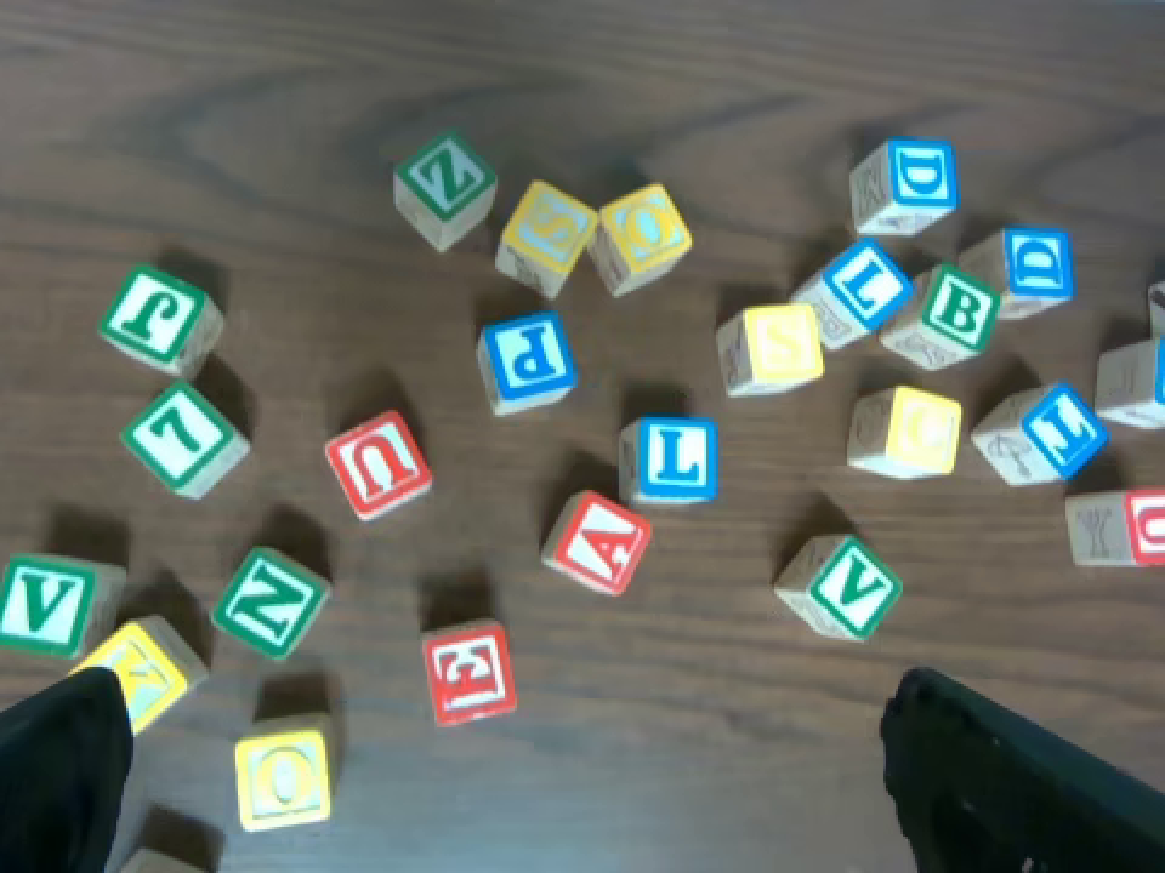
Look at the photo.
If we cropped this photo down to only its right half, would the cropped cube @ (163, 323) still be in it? No
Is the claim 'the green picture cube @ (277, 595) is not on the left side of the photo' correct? No
